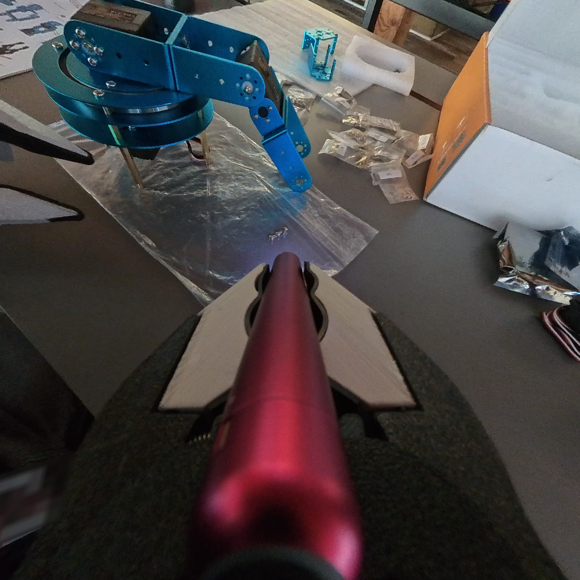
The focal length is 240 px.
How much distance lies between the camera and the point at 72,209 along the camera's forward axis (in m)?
0.14

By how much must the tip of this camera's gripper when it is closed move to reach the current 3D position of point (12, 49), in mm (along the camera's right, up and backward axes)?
(-337, 277, -144)

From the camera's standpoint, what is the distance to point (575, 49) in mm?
322

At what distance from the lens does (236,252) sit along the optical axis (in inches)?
8.39

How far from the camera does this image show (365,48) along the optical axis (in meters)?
0.43

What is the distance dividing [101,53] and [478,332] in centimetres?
35.3

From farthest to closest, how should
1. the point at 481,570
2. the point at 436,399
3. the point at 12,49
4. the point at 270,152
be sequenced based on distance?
the point at 12,49, the point at 270,152, the point at 436,399, the point at 481,570

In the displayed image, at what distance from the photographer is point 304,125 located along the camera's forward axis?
32.0 cm

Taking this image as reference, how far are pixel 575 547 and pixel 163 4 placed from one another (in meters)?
0.81

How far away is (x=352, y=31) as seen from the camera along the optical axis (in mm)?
492

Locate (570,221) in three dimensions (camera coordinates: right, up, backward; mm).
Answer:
(277, 68, -240)

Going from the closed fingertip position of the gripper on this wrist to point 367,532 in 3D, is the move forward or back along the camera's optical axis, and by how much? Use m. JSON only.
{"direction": "back", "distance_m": 0.112}

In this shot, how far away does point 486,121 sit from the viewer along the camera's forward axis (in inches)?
8.20

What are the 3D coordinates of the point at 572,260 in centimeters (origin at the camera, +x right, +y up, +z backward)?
(27.8, 2.9, -23.9)

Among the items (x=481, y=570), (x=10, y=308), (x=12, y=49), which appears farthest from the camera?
(x=12, y=49)

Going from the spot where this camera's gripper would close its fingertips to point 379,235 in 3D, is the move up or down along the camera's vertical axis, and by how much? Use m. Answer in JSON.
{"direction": "up", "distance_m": 0.041}

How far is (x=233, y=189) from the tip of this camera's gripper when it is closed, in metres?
0.14

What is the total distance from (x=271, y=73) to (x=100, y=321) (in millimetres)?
235

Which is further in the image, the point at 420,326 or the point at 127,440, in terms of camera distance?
the point at 420,326

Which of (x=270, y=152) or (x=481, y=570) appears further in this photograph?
(x=270, y=152)

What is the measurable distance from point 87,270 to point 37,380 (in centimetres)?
24.7

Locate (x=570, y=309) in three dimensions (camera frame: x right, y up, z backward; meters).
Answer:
(0.236, -0.016, -0.204)

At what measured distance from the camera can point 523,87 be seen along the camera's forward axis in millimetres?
313

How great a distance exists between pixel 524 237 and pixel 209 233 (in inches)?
12.32

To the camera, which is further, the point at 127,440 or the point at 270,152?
the point at 270,152

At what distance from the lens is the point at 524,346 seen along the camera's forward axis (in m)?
0.21
